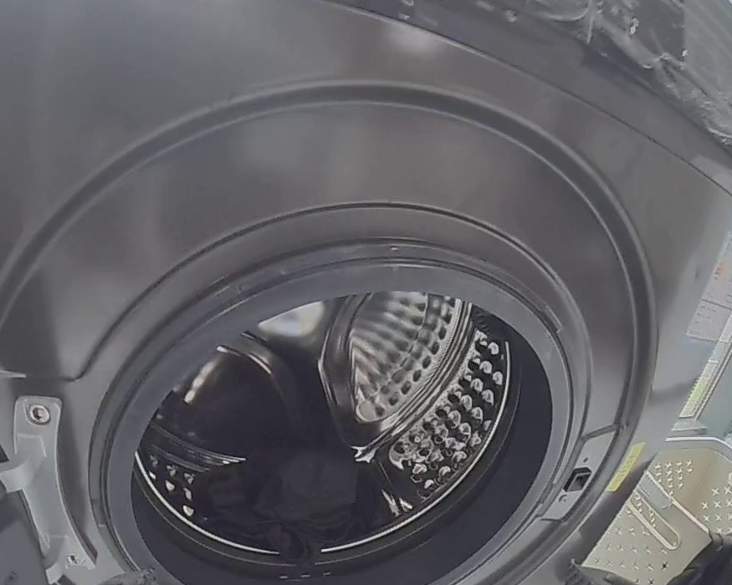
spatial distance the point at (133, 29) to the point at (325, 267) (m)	0.121
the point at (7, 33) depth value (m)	0.117
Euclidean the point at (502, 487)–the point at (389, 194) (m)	0.275
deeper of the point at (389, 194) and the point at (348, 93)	point at (389, 194)
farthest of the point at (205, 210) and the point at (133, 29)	point at (205, 210)
